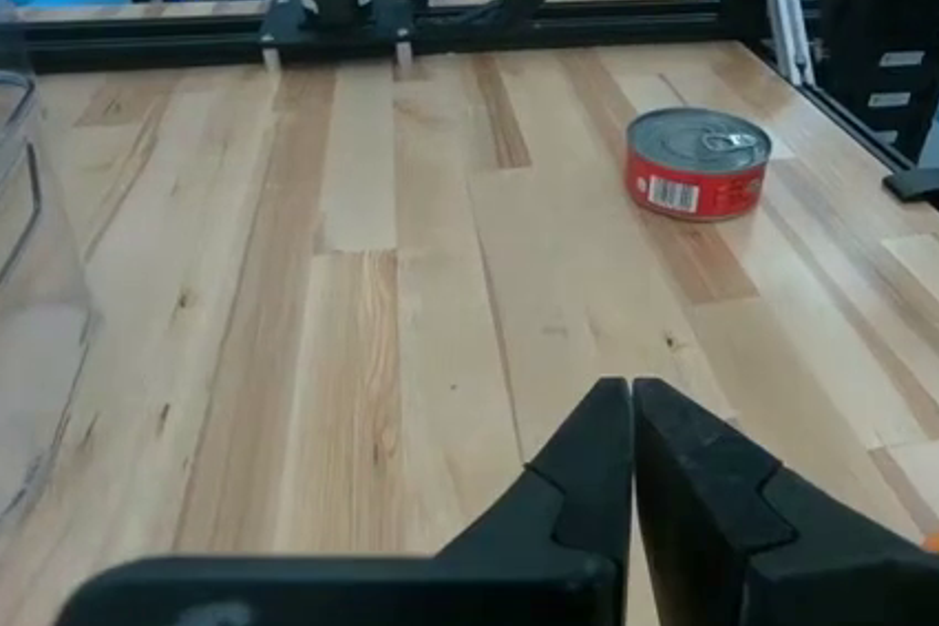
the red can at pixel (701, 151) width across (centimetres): 8
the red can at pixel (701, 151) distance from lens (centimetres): 41
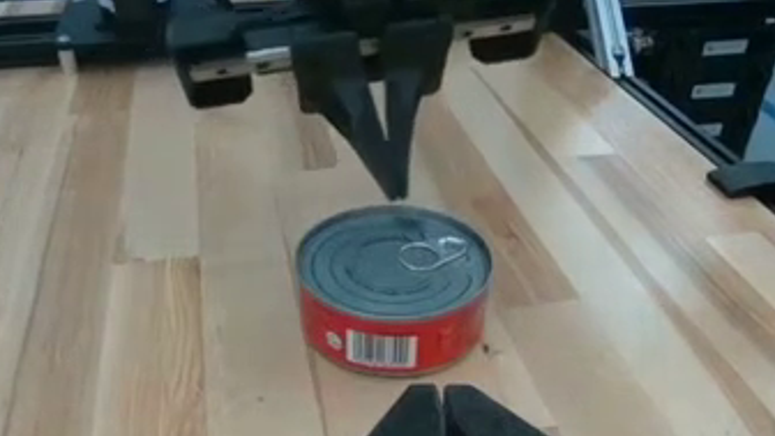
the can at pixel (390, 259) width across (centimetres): 8
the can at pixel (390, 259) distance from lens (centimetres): 33
